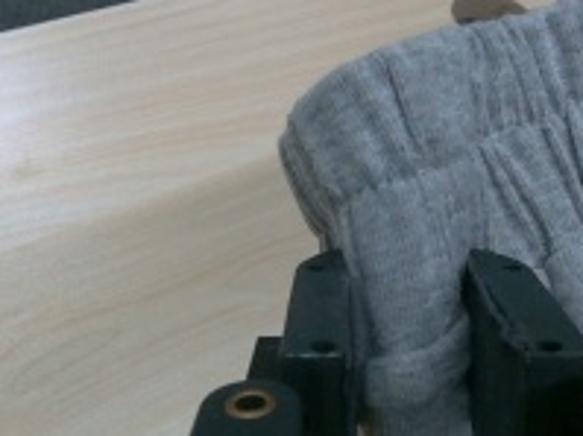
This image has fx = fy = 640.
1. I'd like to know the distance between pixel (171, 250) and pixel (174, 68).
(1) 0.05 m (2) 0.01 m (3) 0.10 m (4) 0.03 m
(3)
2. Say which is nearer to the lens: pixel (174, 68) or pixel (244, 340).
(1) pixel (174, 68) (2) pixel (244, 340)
(2)
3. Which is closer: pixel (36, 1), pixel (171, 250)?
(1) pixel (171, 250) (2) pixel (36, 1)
(1)
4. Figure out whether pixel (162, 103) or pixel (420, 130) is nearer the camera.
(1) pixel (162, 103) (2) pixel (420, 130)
(2)
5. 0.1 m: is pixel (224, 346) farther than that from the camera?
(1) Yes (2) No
(1)
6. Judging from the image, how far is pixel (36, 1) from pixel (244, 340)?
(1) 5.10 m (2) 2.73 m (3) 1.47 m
(3)
